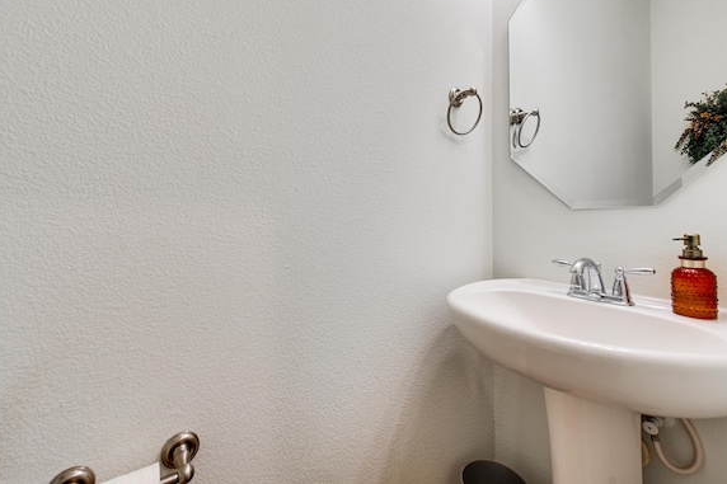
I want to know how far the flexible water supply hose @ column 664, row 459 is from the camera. 84 centimetres
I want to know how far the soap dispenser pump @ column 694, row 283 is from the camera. 77 centimetres
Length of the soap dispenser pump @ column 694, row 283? 18 centimetres
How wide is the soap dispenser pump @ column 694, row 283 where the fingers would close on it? 9 centimetres
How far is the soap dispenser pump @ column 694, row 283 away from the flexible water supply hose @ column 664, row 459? 42 centimetres
